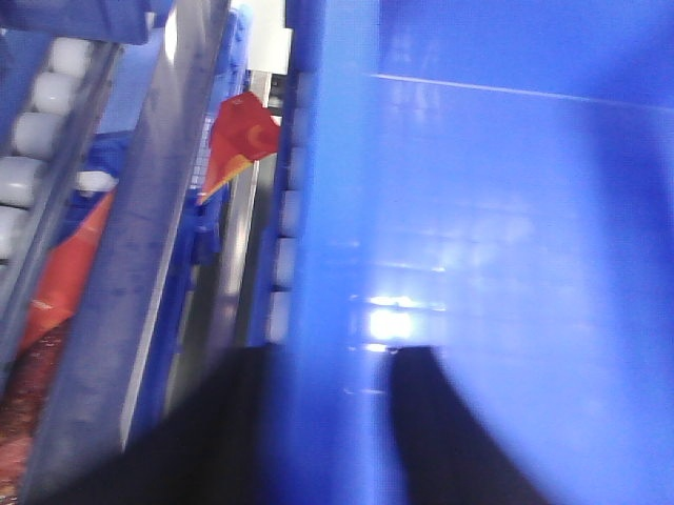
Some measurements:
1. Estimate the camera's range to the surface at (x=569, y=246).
~30.5 cm
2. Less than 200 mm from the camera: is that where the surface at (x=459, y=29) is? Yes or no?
no
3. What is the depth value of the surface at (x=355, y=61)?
~18.6 cm
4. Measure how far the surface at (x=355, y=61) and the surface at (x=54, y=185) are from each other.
~25.1 cm
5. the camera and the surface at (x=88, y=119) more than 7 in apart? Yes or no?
yes
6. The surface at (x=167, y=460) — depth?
~7.5 cm
